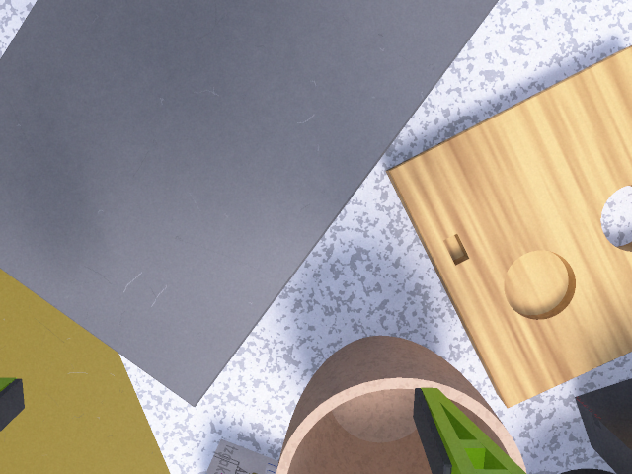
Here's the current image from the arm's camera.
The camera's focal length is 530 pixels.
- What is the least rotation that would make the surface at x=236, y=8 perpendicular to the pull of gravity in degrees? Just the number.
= 0
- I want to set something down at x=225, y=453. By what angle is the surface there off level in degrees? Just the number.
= 90
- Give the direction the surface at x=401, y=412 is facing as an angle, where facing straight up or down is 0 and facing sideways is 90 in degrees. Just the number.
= 0
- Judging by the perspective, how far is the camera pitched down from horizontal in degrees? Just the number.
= 83
